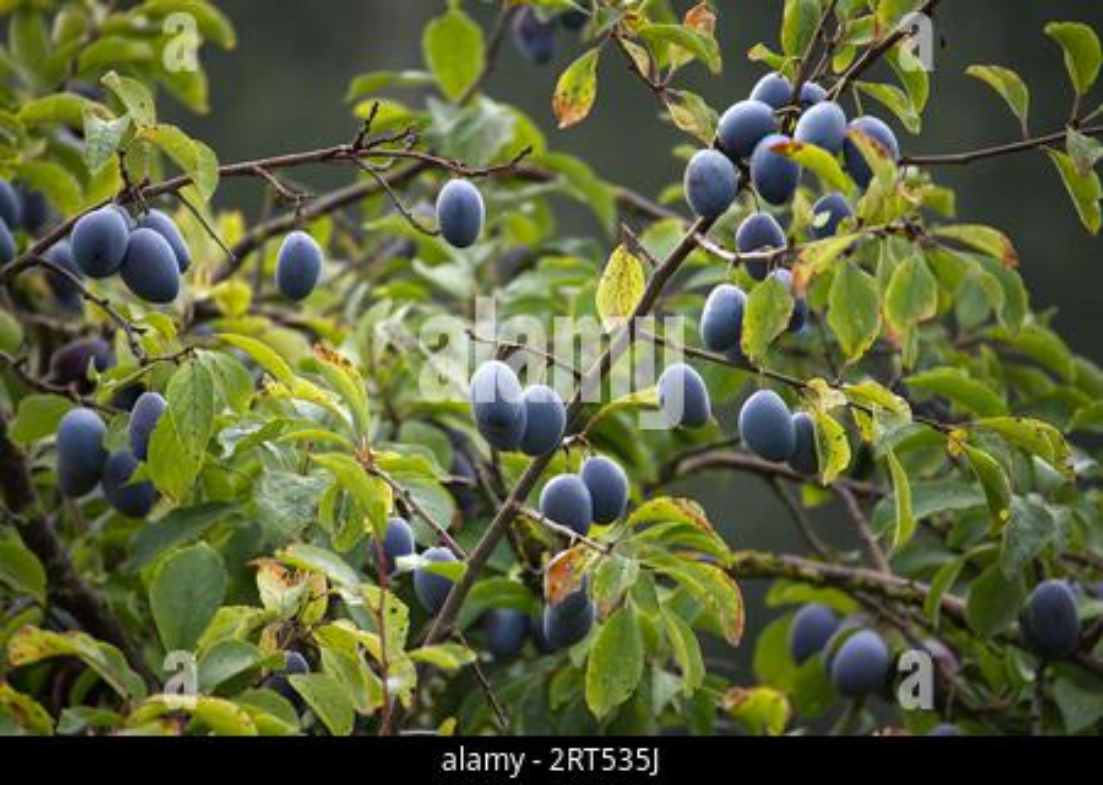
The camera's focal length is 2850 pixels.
**Question:** Longest visible extent of the green leaf located at <187, 594>, in centimeters? Number only.
**Answer:** 4.6

**Question:** Let's figure out how wide the small unripe plum located at <498, 405> is. (Unit: centimeters) Number only.
**Answer:** 2.0

**Question:** The small unripe plum located at <498, 405>: how long, in centimeters? Number only.
**Answer:** 3.4

**Question:** What's the minimum gripper opening that fits around the green leaf located at <187, 594>, in centimeters? Number only.
**Answer:** 2.9

